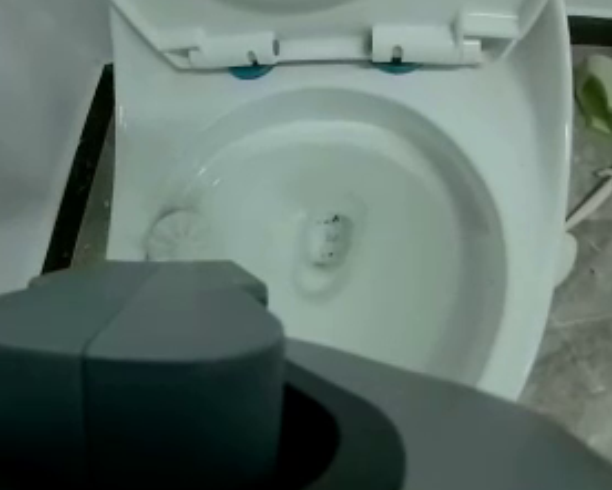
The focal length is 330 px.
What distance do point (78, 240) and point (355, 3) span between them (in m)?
0.838

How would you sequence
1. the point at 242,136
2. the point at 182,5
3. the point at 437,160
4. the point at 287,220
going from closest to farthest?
the point at 182,5 < the point at 437,160 < the point at 242,136 < the point at 287,220

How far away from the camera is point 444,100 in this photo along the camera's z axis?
284 mm

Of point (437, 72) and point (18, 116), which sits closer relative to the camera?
point (437, 72)

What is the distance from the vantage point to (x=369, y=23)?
252 millimetres

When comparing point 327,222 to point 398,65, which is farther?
point 327,222

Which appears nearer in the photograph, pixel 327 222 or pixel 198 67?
pixel 198 67

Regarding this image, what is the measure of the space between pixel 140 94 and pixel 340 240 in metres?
0.364

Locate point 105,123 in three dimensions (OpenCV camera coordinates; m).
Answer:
(-0.564, -0.346, 0.800)

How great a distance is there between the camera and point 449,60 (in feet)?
0.865

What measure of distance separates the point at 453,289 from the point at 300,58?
25.5 centimetres

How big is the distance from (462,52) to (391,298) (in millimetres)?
252

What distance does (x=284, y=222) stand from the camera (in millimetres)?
474

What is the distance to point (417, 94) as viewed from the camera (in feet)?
0.945

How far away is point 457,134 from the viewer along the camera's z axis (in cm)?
28.0

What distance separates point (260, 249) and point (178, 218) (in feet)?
0.422

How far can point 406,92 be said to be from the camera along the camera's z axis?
0.951ft

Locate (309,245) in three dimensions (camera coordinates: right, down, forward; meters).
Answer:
(0.005, 0.000, 0.524)

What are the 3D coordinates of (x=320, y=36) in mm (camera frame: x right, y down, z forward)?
(25, -179, 271)

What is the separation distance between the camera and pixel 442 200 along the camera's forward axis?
0.345m

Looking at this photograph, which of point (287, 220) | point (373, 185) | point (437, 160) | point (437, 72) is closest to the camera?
point (437, 72)

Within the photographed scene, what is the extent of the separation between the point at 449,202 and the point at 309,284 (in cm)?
21.6

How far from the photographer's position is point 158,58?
0.967ft
